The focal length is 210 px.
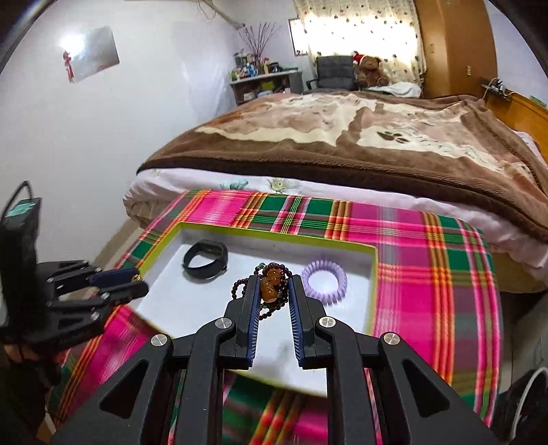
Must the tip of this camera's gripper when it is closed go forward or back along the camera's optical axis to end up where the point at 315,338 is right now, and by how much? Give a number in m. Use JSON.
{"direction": "back", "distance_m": 0.055}

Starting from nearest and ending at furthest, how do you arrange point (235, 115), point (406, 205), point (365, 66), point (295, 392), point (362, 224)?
1. point (295, 392)
2. point (362, 224)
3. point (406, 205)
4. point (235, 115)
5. point (365, 66)

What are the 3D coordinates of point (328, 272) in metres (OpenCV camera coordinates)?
(0.063, 0.048, 0.228)

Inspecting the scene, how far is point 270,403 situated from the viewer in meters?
0.14

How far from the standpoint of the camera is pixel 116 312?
0.755ft

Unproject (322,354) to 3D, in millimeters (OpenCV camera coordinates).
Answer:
(18, 46, 67)

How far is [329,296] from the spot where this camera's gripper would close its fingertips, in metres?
0.10

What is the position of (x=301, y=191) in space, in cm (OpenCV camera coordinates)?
(6.2, -8.2, 44.7)

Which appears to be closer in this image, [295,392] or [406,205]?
[295,392]

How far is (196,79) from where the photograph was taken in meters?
1.54

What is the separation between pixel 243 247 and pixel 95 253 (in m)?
1.36

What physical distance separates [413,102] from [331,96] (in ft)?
2.12

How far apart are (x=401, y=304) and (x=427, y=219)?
0.484 feet

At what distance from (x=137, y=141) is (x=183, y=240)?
1.39 metres

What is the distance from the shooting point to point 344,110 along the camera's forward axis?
93.8cm

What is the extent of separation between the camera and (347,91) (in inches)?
53.58

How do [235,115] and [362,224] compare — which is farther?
[235,115]

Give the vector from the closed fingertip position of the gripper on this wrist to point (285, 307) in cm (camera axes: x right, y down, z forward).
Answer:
(1.3, 4.5, 7.9)

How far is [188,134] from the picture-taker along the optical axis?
0.80 meters

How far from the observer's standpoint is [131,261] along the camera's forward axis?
0.30 m

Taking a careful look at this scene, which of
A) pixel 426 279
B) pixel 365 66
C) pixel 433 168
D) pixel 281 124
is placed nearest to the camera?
pixel 426 279

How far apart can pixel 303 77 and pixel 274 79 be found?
353mm

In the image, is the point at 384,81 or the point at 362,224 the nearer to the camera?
the point at 362,224

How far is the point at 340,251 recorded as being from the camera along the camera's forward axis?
224 millimetres

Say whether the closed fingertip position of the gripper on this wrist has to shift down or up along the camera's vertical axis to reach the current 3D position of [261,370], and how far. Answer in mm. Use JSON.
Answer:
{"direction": "down", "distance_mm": 94}

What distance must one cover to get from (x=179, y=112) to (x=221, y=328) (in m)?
1.93

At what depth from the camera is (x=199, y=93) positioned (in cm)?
163.4
